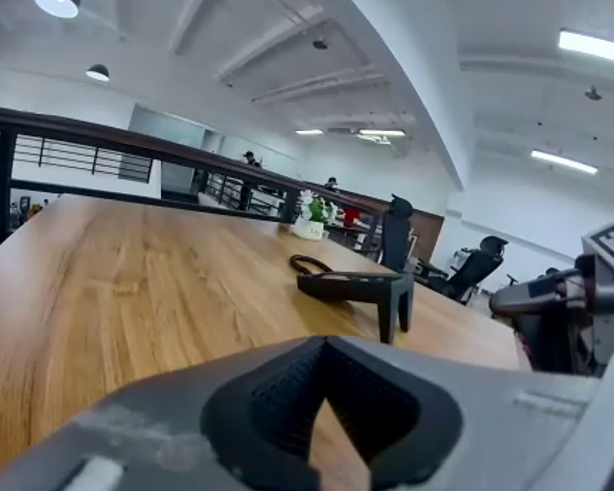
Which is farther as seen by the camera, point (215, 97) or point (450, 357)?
point (215, 97)

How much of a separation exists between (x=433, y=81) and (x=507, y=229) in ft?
11.776

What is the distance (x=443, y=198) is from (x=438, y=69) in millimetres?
3217

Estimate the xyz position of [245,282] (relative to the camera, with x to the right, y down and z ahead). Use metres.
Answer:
(-0.108, 0.066, 0.375)

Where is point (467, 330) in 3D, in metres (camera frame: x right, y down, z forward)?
(0.371, 0.207, 0.417)

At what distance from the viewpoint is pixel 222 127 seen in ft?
16.558

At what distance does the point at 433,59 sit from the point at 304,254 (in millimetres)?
2489

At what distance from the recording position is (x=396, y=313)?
0.300 m

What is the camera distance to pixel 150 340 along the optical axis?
0.609 feet

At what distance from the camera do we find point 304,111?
17.630 feet

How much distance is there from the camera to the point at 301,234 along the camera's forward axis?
84.2cm

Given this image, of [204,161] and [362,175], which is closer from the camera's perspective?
[204,161]

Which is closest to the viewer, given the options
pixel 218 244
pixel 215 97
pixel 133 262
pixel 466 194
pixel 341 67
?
pixel 133 262

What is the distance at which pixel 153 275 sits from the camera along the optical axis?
292mm

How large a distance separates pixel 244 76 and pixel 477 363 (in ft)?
20.364

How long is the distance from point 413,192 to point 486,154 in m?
1.879

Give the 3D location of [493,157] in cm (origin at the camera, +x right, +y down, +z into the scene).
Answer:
(401.6, -184.0, 348.7)

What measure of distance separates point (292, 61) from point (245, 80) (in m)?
1.785

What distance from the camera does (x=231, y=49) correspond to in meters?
3.373

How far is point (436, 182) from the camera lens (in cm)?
431.8

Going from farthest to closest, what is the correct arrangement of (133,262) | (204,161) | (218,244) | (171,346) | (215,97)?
(215,97) > (204,161) > (218,244) > (133,262) > (171,346)

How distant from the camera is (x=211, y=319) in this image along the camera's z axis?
254 millimetres

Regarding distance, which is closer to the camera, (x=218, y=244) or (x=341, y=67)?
(x=218, y=244)
